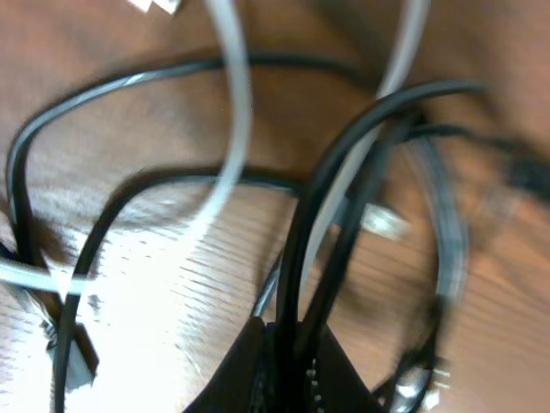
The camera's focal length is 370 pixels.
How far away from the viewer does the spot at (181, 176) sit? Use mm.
132 millimeters
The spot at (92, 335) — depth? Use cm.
15 centimeters
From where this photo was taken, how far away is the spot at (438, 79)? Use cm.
14 centimeters
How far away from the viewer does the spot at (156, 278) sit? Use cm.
14 centimeters
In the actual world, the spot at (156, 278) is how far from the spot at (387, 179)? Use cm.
10 centimeters
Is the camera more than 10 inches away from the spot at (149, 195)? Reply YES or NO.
NO
